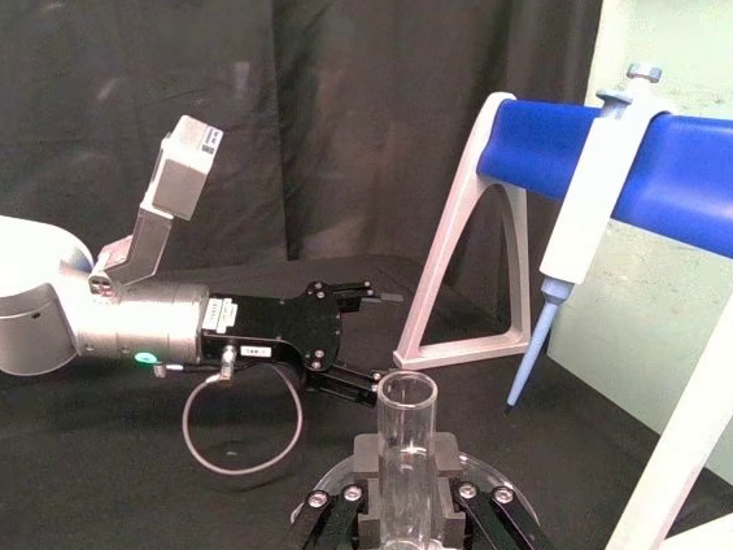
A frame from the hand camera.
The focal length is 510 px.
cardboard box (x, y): cardboard box not found
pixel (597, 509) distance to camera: 14.8 inches
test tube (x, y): (408, 446)
